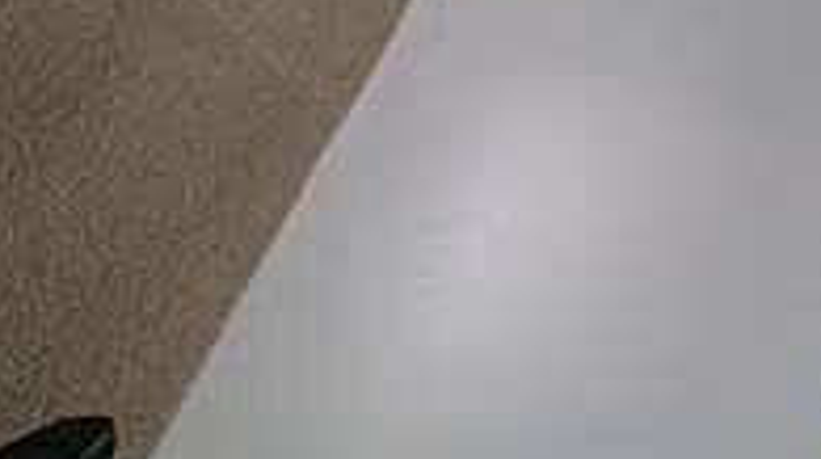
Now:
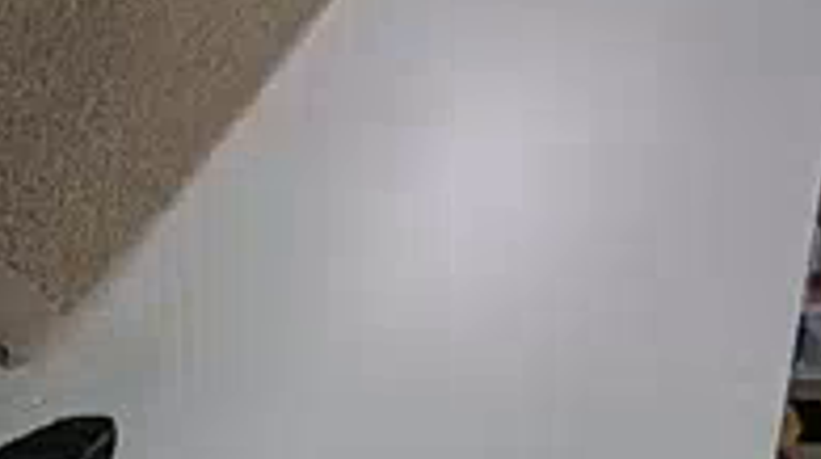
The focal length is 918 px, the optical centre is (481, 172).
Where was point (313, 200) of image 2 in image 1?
[329, 322]
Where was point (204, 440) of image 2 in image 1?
out of view
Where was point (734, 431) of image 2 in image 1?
out of view
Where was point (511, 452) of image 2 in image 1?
out of view
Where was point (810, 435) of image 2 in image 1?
out of view
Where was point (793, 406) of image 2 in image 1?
out of view
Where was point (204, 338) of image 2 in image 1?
out of view
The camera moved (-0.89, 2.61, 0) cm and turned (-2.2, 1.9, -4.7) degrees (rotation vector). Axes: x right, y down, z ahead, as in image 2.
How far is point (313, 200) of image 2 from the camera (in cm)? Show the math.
Same point in image 1: (329, 322)
Lens distortion: small
Corrected for the turn = (329, 322) rotated by (2.2, -1.9, 4.7) degrees = (288, 273)
Disparity in y = 273 − 200 = 73 px
Pixels from centre = 273 − 172 = 101 px
Depth = (focal length × move down − pixels from centre × move ahead) ÷ disparity = (918 × 2.61 − 101 × 0) ÷ 73 = (2395.98 − 0) ÷ 73 = 2395.98 ÷ 73 = 32.8 cm
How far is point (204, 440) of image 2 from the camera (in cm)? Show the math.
Same point in image 1: out of view, so can't triangulate
Estimated depth ≈ 28.3 cm
